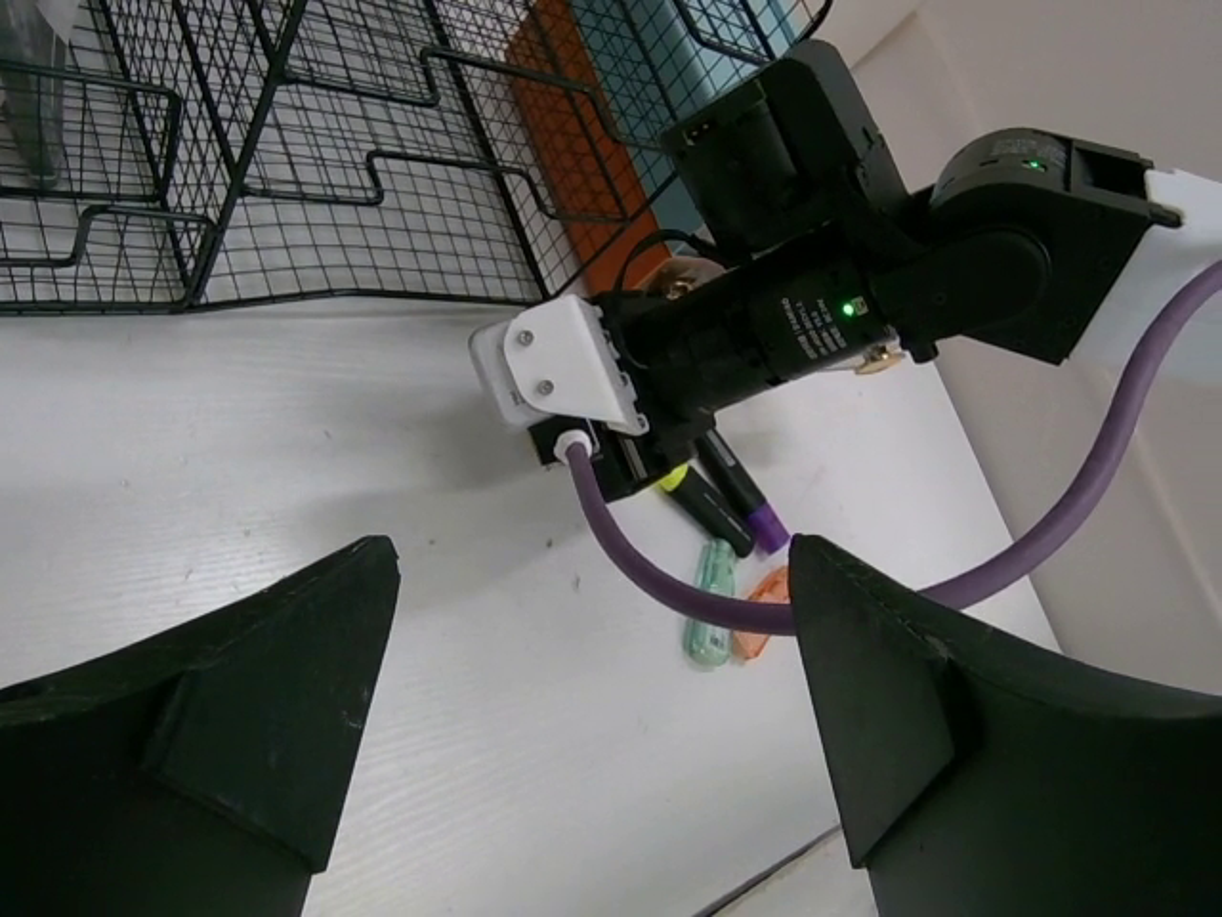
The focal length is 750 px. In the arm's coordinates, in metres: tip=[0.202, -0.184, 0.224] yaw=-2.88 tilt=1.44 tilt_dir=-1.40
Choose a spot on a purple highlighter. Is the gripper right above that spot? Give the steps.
Purple highlighter: at (718, 459)
Spot straight below the gripper: (291, 729)
Error right in the image: about 0.242 m
Error up in the image: about 0.204 m
Image right, in the arm's axes = (cos(yaw), sin(yaw)) = (cos(-2.88), sin(-2.88)) = (-0.966, -0.259)
Image up, in the arm's axes = (-sin(yaw), cos(yaw)) = (0.259, -0.966)
Move = error right * image right + error up * image up = 0.242 * (-0.966, -0.259) + 0.204 * (0.259, -0.966) = (-0.181, -0.260) m
New position = tip + move = (0.202, -0.184) + (-0.181, -0.260) = (0.021, -0.444) m
Distance to move = sqrt((-0.181)^2 + (-0.260)^2) = 0.317 m
Lined up (within 0.02 m)? 0.317 >= 0.02, so no
